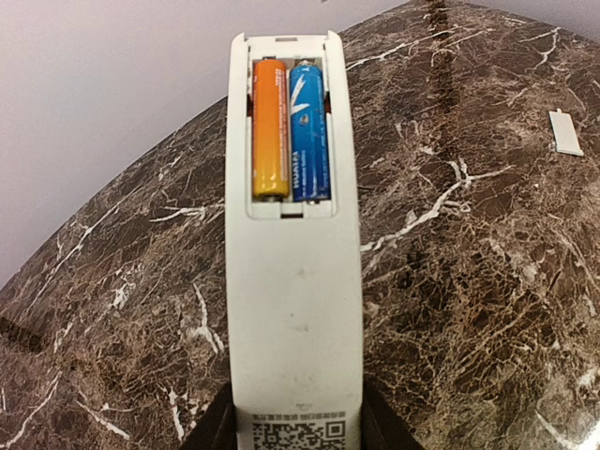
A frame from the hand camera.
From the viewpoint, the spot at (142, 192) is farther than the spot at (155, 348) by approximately 5.9 in.
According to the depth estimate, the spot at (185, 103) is 18.6 in from the camera.
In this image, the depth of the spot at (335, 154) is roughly 3.3 in.
